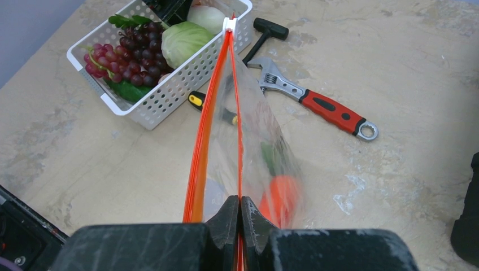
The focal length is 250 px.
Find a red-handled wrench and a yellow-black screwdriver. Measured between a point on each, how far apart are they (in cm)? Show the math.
Red-handled wrench: pixel (323, 105), depth ≈ 40.5 cm
Yellow-black screwdriver: pixel (196, 97), depth ≈ 43.2 cm
Difference in the image plane ≈ 21.5 cm
Depth difference = 43.2 - 40.5 = 2.7 cm
Distance = √(difference in the image plane² + depth difference²) = √(21.5² + 2.7²) = 21.7 cm
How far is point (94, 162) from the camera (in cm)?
44.5
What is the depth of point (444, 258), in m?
0.313
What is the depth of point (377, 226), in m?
0.339
